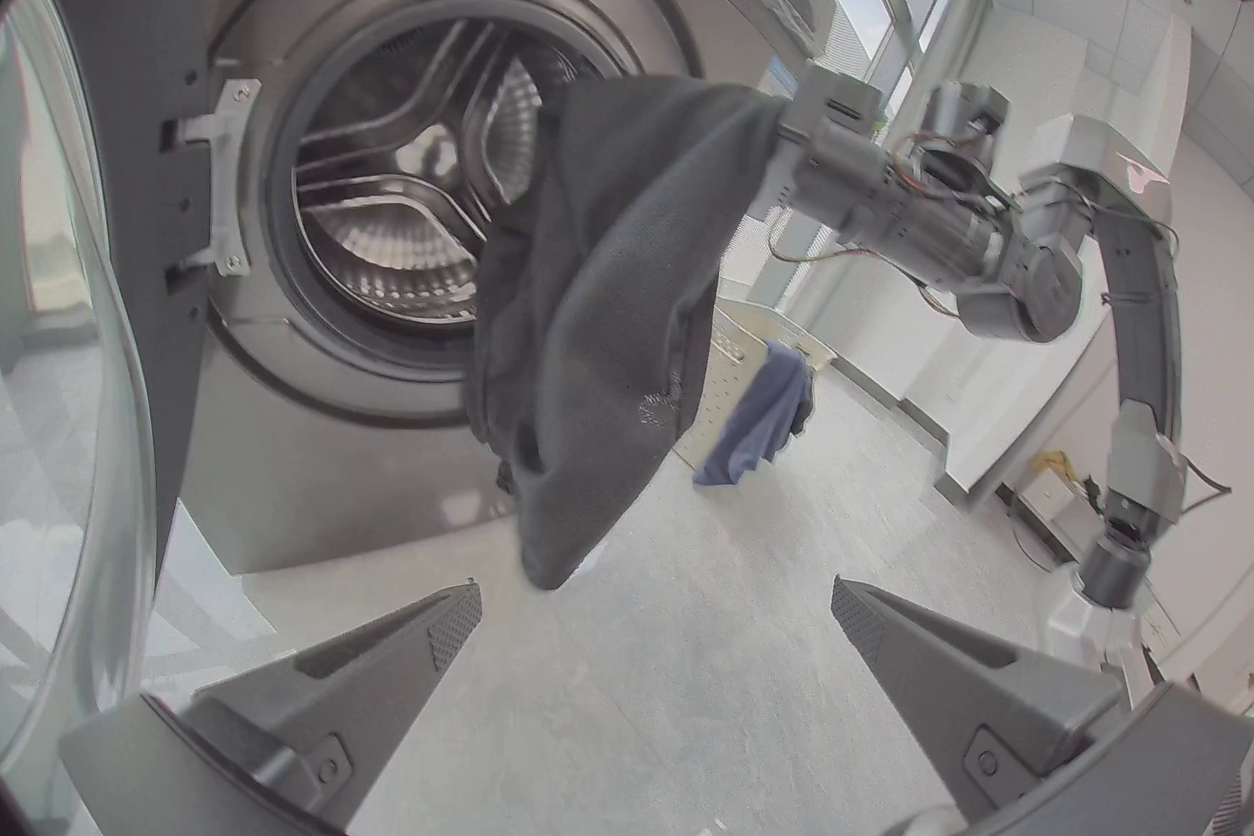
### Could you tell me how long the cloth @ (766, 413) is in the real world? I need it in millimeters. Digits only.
293

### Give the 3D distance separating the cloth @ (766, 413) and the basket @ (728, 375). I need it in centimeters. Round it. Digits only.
11

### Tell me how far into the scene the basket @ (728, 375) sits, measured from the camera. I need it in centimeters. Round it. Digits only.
76

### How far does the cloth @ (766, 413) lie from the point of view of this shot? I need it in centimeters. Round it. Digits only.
72

